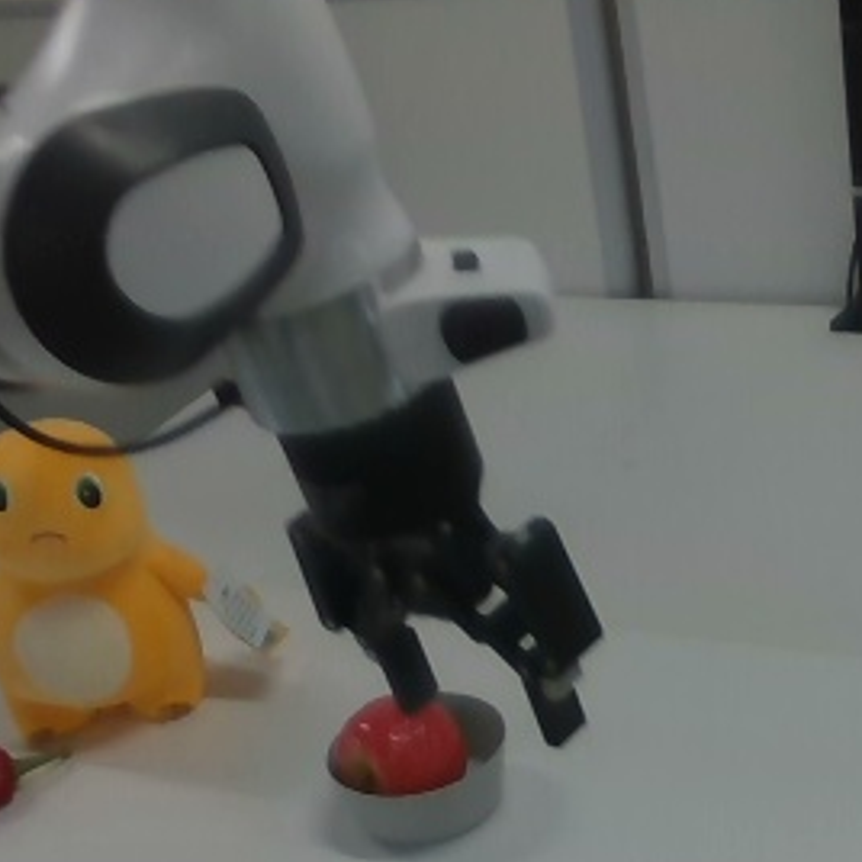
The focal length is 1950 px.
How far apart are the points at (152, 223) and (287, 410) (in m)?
0.118
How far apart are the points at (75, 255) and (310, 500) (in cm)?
17.7
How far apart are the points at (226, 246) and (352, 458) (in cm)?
12.0
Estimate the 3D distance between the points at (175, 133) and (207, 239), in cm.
3.5
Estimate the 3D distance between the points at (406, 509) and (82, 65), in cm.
20.6
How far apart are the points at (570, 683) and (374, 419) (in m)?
0.137
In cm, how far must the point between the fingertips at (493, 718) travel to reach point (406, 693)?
4.6
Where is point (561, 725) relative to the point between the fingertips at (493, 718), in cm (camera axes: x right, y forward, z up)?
3.1, -4.3, -0.3
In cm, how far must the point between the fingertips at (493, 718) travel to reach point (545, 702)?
5.5
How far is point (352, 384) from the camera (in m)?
0.736
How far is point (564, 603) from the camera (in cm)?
78.8
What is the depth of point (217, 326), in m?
0.670
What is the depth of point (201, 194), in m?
0.648
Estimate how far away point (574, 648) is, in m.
0.794
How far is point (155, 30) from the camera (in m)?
0.655
